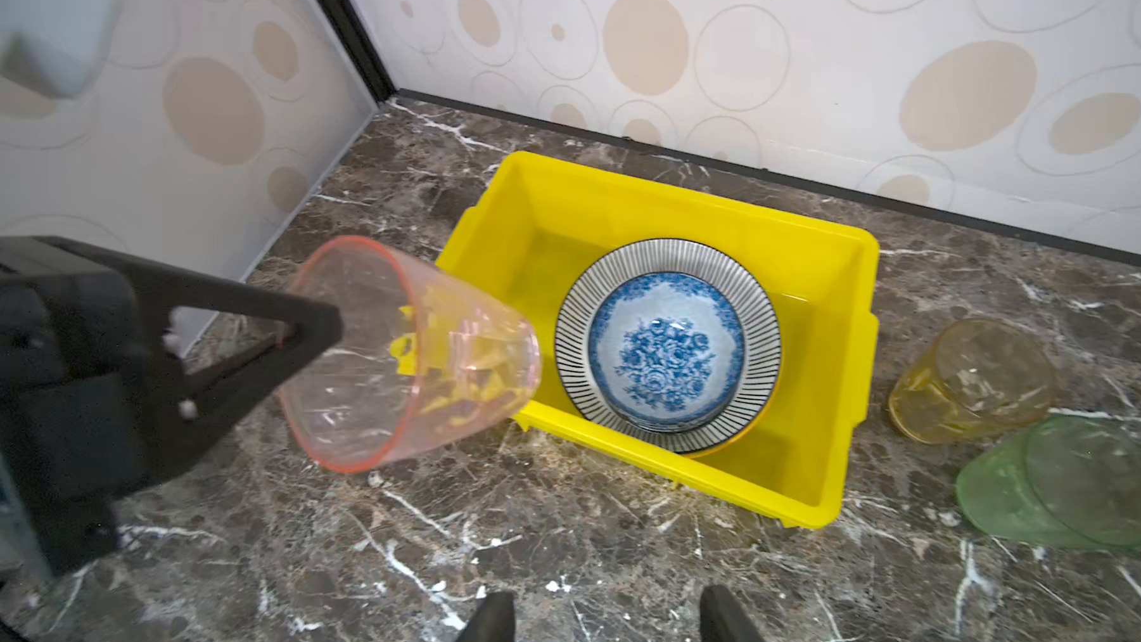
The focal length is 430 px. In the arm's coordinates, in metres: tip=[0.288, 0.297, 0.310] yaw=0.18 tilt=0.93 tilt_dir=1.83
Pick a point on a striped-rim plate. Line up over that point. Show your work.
Striped-rim plate: at (571, 334)
Where the gripper would land: (640, 594)
Error right in the picture ~ -0.054 m
Error up in the picture ~ 0.207 m
Picture right, in the arm's axes = (cos(yaw), sin(yaw)) = (cos(0.18), sin(0.18)) = (0.984, 0.179)
Picture up, in the arm's axes = (-sin(yaw), cos(yaw)) = (-0.179, 0.984)
Move = error right * picture right + error up * picture up = -0.054 * (0.984, 0.179) + 0.207 * (-0.179, 0.984) = (-0.090, 0.194) m
Target = tip + move = (0.288, 0.297) + (-0.090, 0.194) = (0.198, 0.491) m
Length of the move = sqrt((-0.090)**2 + 0.194**2) = 0.214 m
Lined up before the move (within 0.02 m)? 0.214 >= 0.02, so no
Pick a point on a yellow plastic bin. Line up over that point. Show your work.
Yellow plastic bin: at (657, 188)
Where the gripper would land: (640, 594)
Error right in the picture ~ 0.034 m
Error up in the picture ~ 0.322 m
Picture right, in the arm's axes = (cos(yaw), sin(yaw)) = (cos(0.18), sin(0.18)) = (0.984, 0.179)
Picture up, in the arm's axes = (-sin(yaw), cos(yaw)) = (-0.179, 0.984)
Move = error right * picture right + error up * picture up = 0.034 * (0.984, 0.179) + 0.322 * (-0.179, 0.984) = (-0.024, 0.323) m
Target = tip + move = (0.288, 0.297) + (-0.024, 0.323) = (0.264, 0.620) m
Length of the move = sqrt((-0.024)**2 + 0.323**2) = 0.324 m
Lined up before the move (within 0.02 m)? 0.324 >= 0.02, so no
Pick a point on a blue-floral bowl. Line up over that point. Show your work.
Blue-floral bowl: at (664, 353)
Where the gripper would land: (640, 594)
Error right in the picture ~ 0.031 m
Error up in the picture ~ 0.173 m
Picture right, in the arm's axes = (cos(yaw), sin(yaw)) = (cos(0.18), sin(0.18)) = (0.984, 0.179)
Picture up, in the arm's axes = (-sin(yaw), cos(yaw)) = (-0.179, 0.984)
Move = error right * picture right + error up * picture up = 0.031 * (0.984, 0.179) + 0.173 * (-0.179, 0.984) = (0.000, 0.176) m
Target = tip + move = (0.288, 0.297) + (0.000, 0.176) = (0.288, 0.473) m
Length of the move = sqrt(0.000**2 + 0.176**2) = 0.176 m
Lined up before the move (within 0.02 m)? 0.176 >= 0.02, so no
